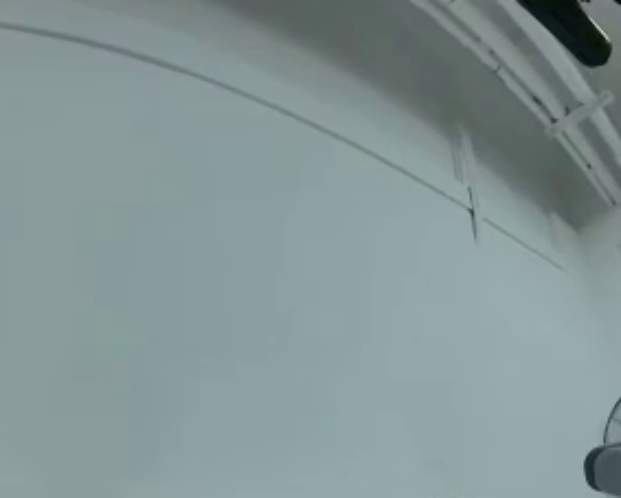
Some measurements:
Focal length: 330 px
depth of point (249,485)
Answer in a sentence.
Point (249,485) sits about 21.3 in away.
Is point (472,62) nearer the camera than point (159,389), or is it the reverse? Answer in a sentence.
Point (159,389) sits closer.
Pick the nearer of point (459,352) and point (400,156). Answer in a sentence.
Point (459,352) is closer to the camera.
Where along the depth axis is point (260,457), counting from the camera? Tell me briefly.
Around 22.7 in.
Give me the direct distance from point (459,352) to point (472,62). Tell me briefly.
Straight line: 68.0 in.
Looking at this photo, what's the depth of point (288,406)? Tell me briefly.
25.4 in or so.
